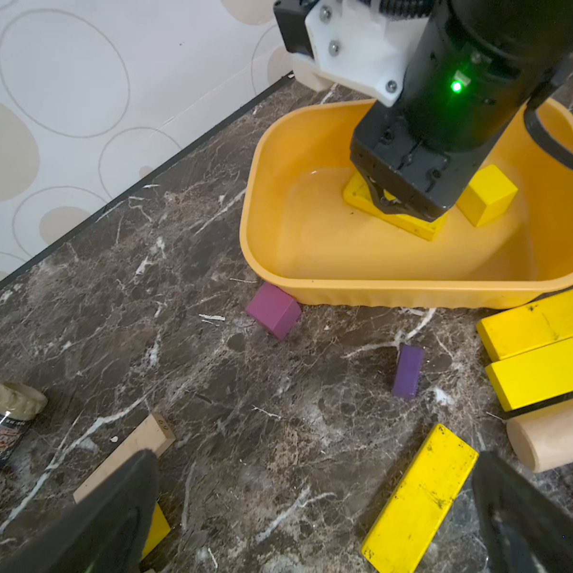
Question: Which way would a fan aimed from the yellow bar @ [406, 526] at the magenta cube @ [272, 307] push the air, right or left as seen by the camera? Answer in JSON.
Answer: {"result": "left"}

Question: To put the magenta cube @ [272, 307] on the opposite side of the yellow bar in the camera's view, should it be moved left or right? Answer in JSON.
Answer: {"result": "right"}

